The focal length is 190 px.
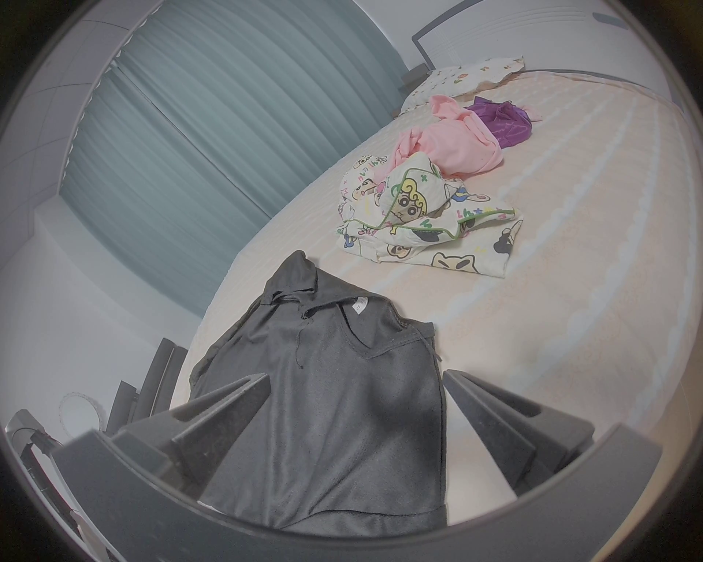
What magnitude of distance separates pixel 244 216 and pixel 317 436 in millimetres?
1753

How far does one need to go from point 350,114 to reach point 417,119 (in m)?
0.84

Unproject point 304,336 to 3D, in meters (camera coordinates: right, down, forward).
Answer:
(-0.059, 0.070, 0.234)

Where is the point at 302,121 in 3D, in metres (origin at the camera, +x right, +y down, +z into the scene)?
(-0.361, -1.200, 1.134)

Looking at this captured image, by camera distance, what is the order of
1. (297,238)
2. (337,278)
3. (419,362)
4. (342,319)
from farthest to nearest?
1. (297,238)
2. (337,278)
3. (342,319)
4. (419,362)

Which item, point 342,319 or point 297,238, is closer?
point 342,319

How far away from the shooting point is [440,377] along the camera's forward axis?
0.401 ft

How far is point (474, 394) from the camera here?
0.06 meters

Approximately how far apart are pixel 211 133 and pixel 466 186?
5.764ft

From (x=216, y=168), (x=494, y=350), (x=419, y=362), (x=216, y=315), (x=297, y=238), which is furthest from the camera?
(x=216, y=168)

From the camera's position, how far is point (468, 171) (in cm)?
22.0

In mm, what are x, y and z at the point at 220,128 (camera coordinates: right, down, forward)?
(-986, -1152, 1003)

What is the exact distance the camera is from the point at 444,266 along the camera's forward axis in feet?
0.57

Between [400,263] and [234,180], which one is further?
[234,180]

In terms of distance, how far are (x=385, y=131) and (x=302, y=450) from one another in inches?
49.19

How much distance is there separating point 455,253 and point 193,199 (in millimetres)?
1937

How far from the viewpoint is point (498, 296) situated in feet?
0.42

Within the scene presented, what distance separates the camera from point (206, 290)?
1.83 meters

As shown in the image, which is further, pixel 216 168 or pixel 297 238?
pixel 216 168

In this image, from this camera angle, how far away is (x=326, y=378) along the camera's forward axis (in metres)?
0.18

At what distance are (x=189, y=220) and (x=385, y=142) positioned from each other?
1743mm

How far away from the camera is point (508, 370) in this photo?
3.76 inches

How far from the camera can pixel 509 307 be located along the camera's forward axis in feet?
0.39
